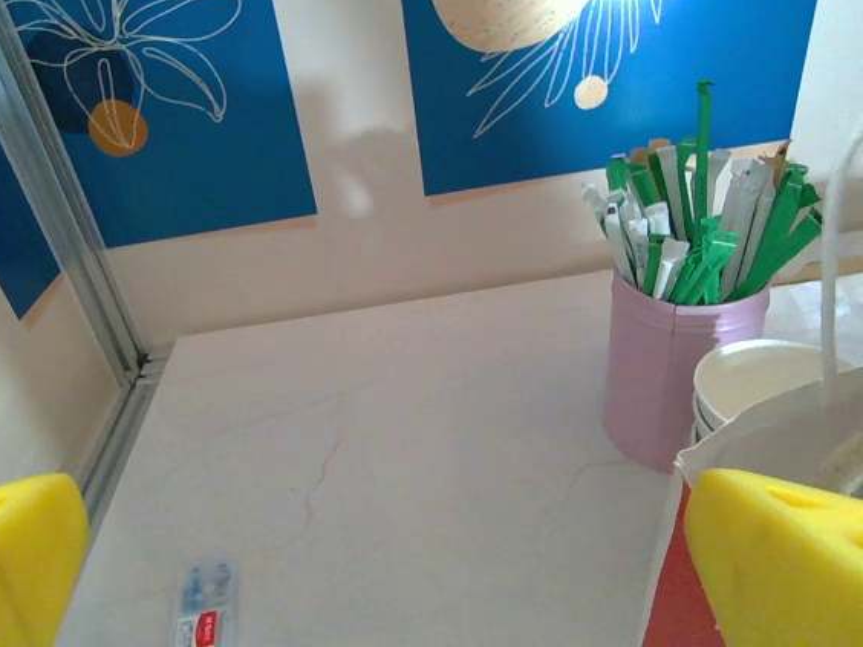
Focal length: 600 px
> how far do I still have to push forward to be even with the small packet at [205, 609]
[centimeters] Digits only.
19.9
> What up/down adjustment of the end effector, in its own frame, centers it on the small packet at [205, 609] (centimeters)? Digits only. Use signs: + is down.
30.8
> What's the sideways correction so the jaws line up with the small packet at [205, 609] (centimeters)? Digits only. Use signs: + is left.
11.8
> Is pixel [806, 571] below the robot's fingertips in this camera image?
yes
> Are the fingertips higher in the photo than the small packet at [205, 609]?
yes
